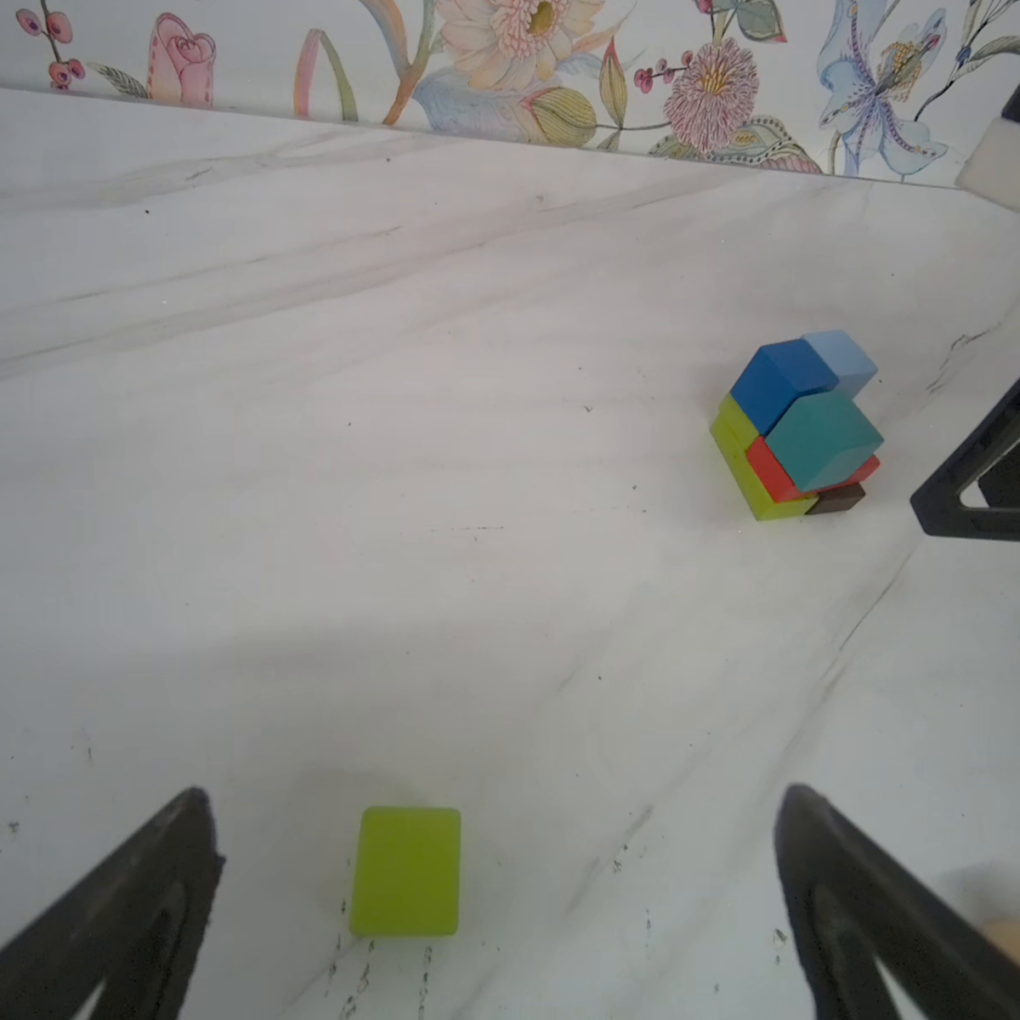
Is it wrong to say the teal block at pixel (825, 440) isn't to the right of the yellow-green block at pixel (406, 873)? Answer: Yes.
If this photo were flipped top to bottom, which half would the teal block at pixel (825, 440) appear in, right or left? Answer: Right.
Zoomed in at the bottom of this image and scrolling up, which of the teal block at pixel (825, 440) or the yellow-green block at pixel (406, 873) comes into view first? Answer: The yellow-green block.
